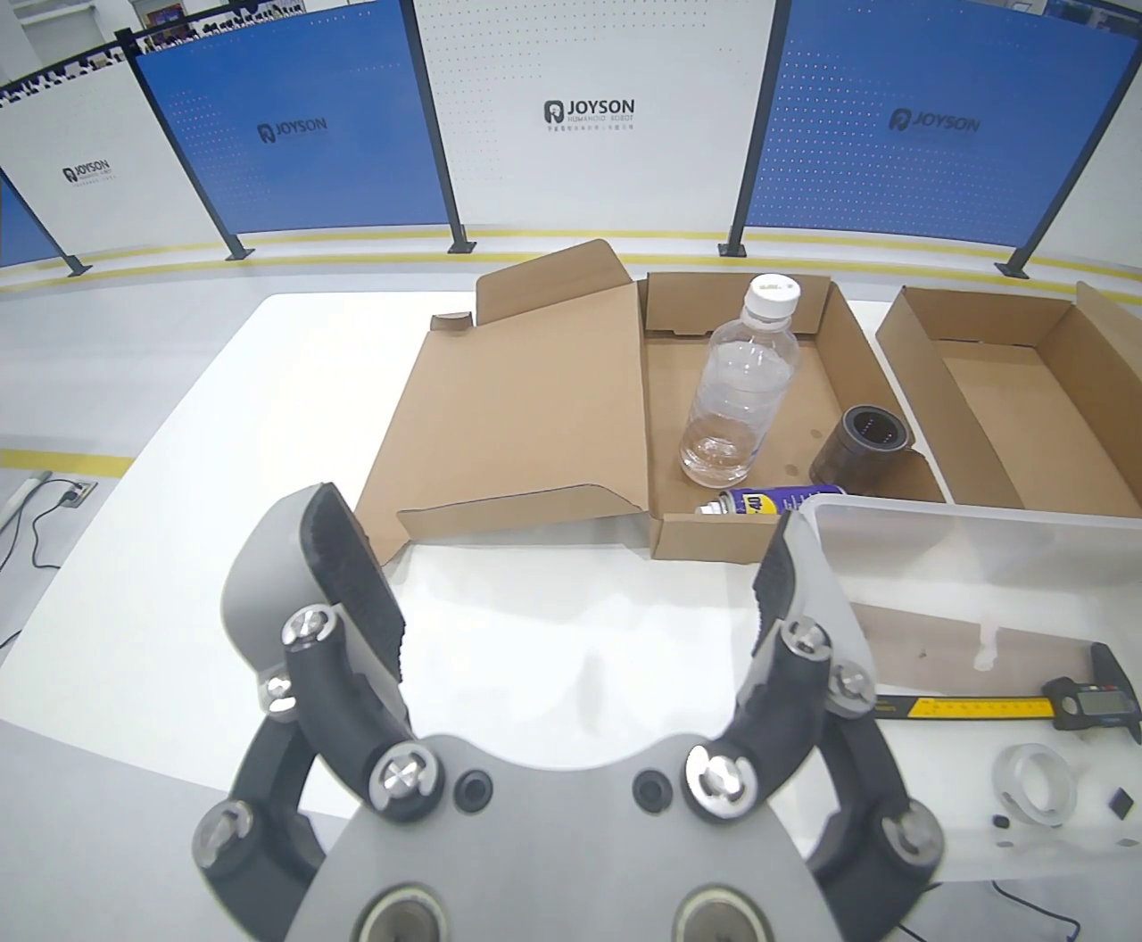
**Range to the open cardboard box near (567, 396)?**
~40.5 cm

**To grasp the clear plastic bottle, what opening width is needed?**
~5.6 cm

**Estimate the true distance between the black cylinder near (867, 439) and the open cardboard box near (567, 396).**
~26.2 cm

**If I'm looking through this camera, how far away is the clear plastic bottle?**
~28.0 cm

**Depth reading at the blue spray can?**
~32.9 cm

